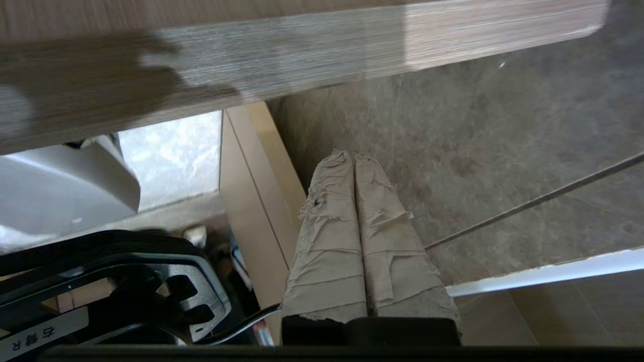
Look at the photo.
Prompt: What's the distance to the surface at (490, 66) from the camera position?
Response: about 294 mm

